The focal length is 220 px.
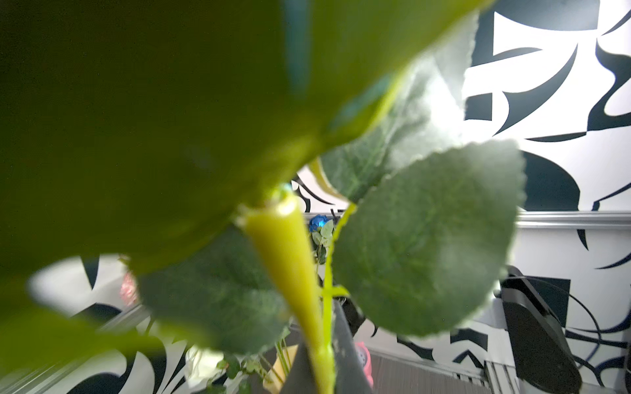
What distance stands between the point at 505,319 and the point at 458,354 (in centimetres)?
53.1

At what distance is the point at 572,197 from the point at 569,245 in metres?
0.114

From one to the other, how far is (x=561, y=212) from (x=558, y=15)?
0.396 meters

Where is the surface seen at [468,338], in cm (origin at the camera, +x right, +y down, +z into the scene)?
(44.8, 42.5, 67.3)

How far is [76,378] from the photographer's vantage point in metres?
0.418

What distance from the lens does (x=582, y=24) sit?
42.8 centimetres

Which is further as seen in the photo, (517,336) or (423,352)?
(423,352)

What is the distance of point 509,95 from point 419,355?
0.773m

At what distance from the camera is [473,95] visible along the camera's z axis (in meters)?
0.522

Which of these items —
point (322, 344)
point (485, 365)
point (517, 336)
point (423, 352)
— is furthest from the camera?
point (423, 352)

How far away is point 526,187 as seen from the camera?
52.7 cm

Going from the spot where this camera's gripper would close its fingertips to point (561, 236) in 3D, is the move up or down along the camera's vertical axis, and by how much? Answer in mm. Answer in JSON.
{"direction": "down", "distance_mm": 56}

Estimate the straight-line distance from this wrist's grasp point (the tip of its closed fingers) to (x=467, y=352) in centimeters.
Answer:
84.9

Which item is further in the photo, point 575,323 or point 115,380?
point 575,323

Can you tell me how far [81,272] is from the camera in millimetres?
426

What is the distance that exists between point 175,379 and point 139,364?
116 millimetres

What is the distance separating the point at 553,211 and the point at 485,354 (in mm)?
441

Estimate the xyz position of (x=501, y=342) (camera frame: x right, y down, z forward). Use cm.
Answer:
(52.2, 41.6, 63.7)

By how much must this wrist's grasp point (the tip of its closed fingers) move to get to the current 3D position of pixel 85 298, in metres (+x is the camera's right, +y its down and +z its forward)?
(-0.461, 0.148, 0.334)

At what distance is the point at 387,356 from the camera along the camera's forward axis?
2.444 ft

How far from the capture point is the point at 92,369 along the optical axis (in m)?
0.438

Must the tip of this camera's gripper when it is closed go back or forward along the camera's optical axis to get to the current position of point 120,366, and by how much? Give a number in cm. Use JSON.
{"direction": "forward", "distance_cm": 38.3}

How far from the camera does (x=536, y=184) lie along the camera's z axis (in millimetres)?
519

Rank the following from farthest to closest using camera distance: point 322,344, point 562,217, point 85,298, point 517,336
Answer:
1. point 562,217
2. point 85,298
3. point 517,336
4. point 322,344

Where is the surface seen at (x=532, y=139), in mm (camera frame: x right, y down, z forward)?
(482, -108, 502)

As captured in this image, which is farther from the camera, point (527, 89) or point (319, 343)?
point (527, 89)

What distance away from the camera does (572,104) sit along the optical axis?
1.523 feet
